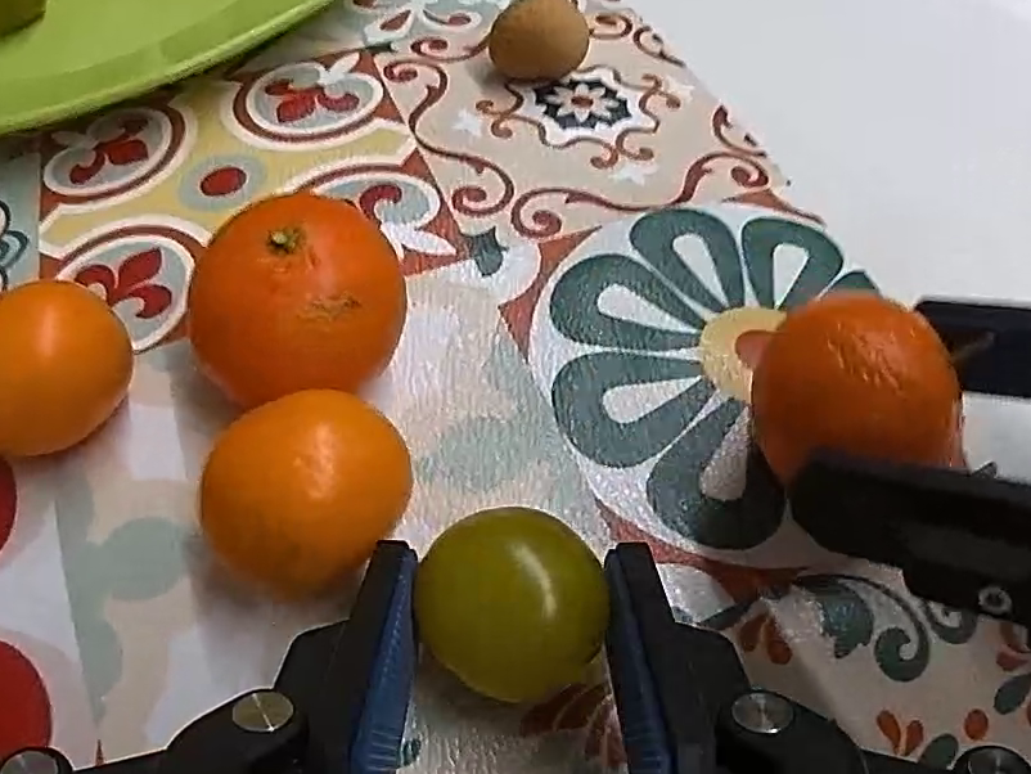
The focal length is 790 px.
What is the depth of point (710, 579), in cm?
13.8
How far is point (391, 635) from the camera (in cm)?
9.4
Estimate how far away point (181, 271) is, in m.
0.17
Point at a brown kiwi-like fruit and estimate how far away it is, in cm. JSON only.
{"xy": [540, 35], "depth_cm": 20.1}
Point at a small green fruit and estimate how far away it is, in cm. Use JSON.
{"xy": [512, 603], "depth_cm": 10.8}
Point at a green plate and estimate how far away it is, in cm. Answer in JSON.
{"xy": [212, 4], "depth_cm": 22.3}
